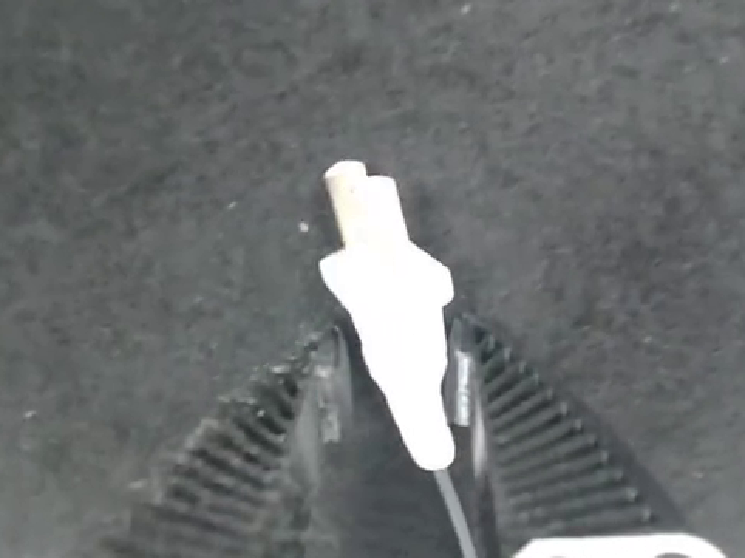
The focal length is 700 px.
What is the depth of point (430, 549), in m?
0.141
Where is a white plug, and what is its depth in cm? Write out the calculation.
Pixel: (394, 289)
Endpoints: (357, 332), (452, 285)
Apparent span = sqrt((452 - 357)**2 + (332 - 285)**2) = 106 px
True span ~ 1.8 cm
Distance = focal length * true span / apparent span = 700 * 1.8 / 106 = 11.9 cm
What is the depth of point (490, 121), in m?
0.113
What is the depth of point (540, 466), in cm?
9.2
